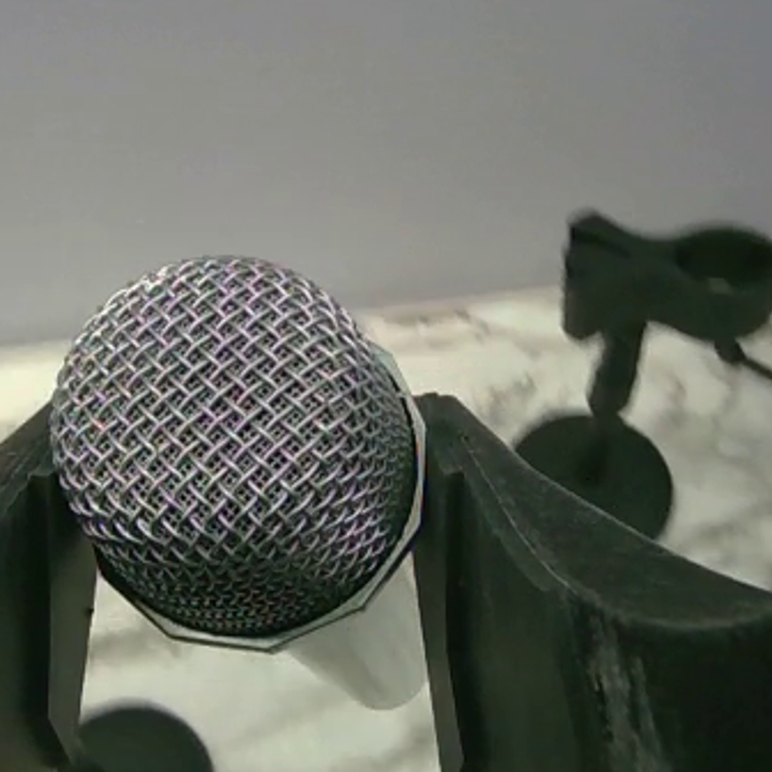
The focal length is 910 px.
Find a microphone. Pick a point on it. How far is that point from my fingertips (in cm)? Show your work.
Where the fingertips would meet: at (261, 421), depth: about 14.9 cm
Microphone: at (237, 439), depth: about 11.1 cm
Forward = object depth - fingertip depth = 11.1 - 14.9 = -3.8 cm
Right of the fingertips: about -0.1 cm
Down from the fingertips: about -0.3 cm
Straight-line distance = sqrt(forward^2 + right^2 + down^2) = sqrt((-3.8)^2 + (-0.1)^2 + (-0.3)^2) = 3.8 cm
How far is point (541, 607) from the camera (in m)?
0.074
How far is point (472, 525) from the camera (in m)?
0.102
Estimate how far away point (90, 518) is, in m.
0.114
